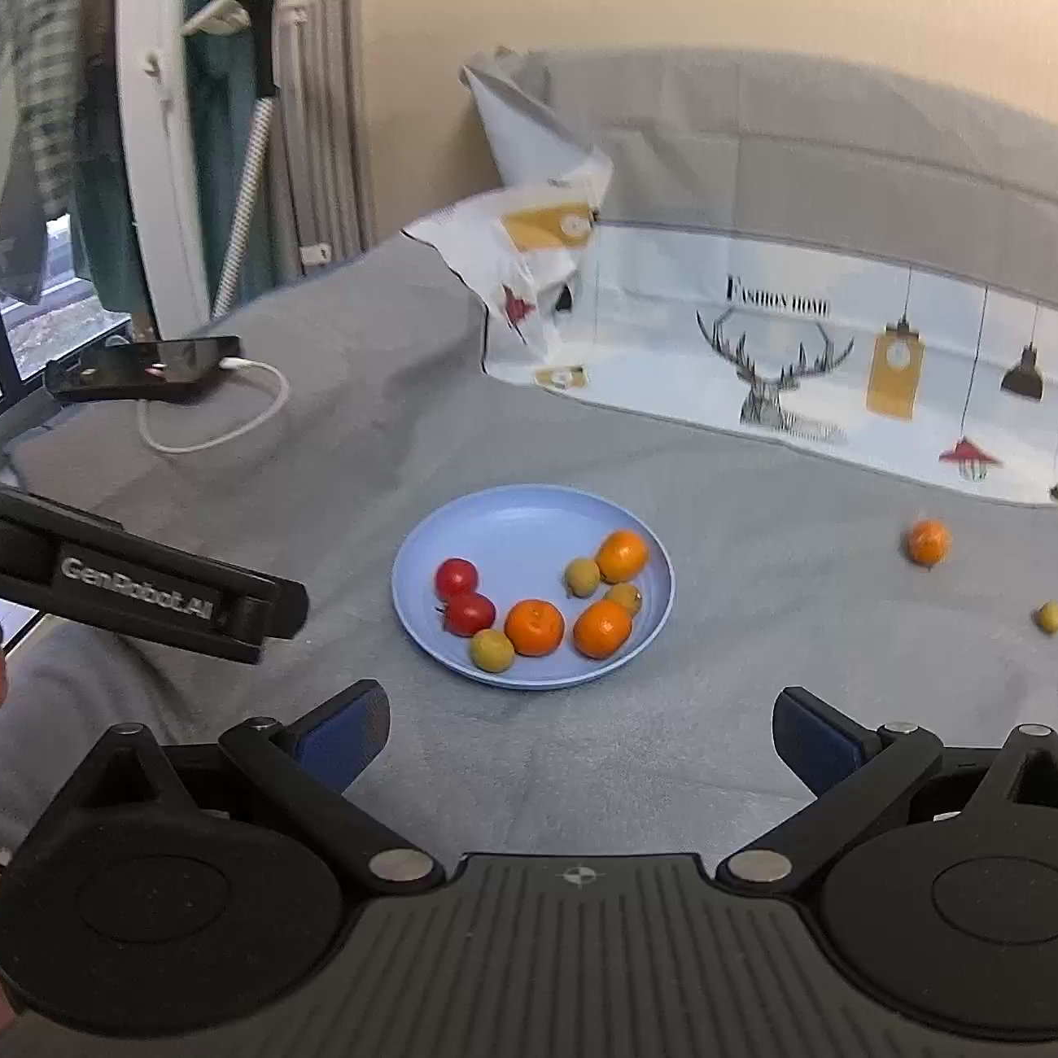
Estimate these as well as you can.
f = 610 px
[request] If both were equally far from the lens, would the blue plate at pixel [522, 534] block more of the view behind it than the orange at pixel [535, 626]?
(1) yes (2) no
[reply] 1
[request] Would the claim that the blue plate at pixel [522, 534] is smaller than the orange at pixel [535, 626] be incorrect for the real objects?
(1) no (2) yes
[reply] 2
